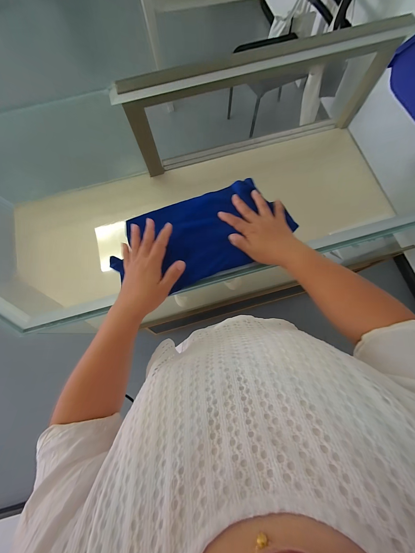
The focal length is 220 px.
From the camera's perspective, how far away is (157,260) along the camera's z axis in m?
0.329

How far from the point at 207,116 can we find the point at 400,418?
2177 mm

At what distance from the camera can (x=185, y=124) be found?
1.842 meters

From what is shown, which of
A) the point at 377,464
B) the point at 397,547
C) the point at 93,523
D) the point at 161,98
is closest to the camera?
the point at 397,547

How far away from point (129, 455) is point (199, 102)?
219.6cm

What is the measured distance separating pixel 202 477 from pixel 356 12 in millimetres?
2113

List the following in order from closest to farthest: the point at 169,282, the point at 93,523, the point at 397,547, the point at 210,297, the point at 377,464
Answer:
the point at 397,547 → the point at 377,464 → the point at 93,523 → the point at 169,282 → the point at 210,297

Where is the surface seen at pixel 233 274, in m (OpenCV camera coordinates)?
(0.047, -0.003, 0.396)

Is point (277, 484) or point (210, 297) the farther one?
point (210, 297)

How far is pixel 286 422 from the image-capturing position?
0.177 metres

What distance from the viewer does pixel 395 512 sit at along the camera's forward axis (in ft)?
0.398

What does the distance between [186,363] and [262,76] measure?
153.9cm

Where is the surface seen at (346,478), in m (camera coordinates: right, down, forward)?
(0.089, 0.129, 0.138)

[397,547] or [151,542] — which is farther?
[151,542]

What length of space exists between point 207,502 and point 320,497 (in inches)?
2.93

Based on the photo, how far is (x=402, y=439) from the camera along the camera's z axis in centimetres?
14.6

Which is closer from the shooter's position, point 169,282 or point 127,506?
point 127,506

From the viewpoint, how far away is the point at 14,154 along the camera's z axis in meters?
0.744

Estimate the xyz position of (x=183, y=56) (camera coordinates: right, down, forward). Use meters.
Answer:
(-0.175, -1.631, 1.604)

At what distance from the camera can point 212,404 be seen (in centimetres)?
20.6

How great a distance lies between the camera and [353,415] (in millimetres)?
165

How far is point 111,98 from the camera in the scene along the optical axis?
524 mm

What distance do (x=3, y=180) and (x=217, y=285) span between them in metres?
1.029
